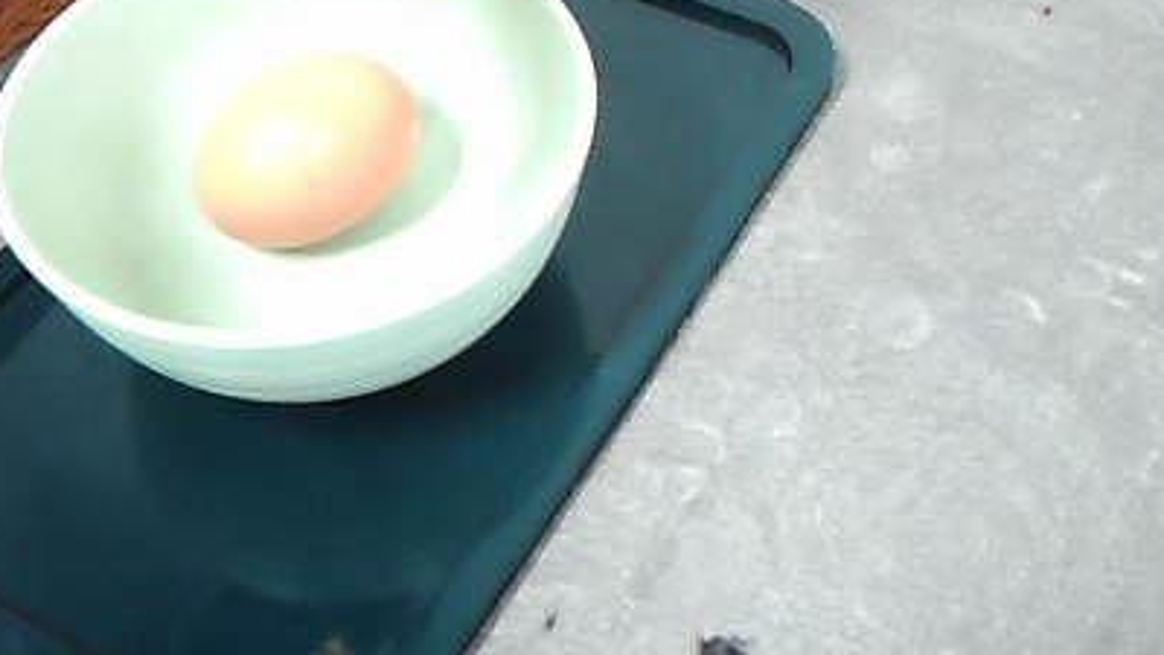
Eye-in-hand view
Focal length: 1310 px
- Is the bowl at (109, 97) or the egg the larger object in real life?
= bowl
- Toward which side of the frame must the egg be moved to get to the bowl at (109, 97)? Say left or right.
= left
- With respect to the picture, does the bowl at (109, 97) head down or up to reach the tray at (135, 542)?
= down
- Measured from the camera's view, what's the offset of the tray at (135, 542) from the egg at (309, 144) in left/right, up/down and forward/back? I need it in cm.
= left 3.6, down 9.4 and back 2.3
